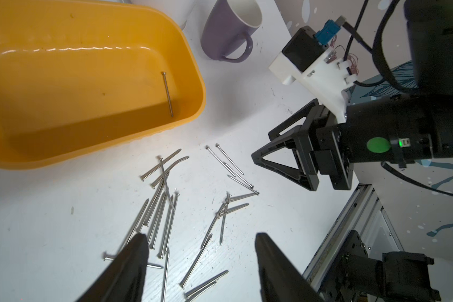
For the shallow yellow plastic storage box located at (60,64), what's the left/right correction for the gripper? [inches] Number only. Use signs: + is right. -7
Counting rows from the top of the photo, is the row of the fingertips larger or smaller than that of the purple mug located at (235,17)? larger
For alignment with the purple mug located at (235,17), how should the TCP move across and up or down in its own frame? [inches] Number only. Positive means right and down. (2, -5)
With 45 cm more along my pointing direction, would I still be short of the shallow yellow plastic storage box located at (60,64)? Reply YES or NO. NO
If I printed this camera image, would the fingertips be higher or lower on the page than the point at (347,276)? higher
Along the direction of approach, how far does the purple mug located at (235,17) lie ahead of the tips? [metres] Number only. 0.27
